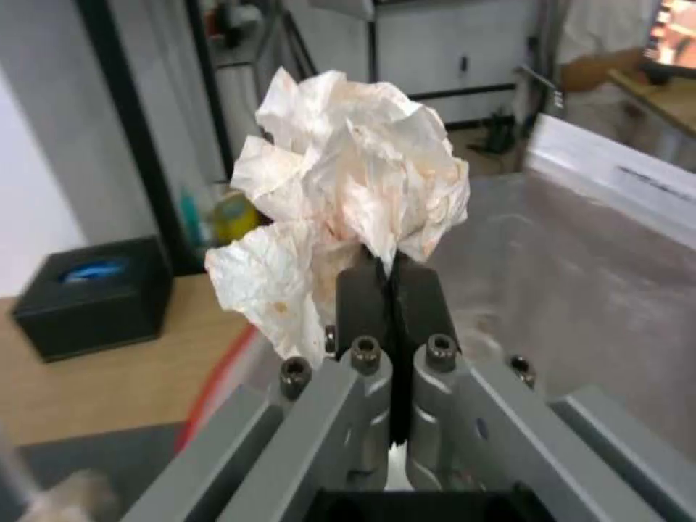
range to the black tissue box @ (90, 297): 584 mm
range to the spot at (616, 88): 1468 mm
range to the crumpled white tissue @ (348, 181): 136 mm
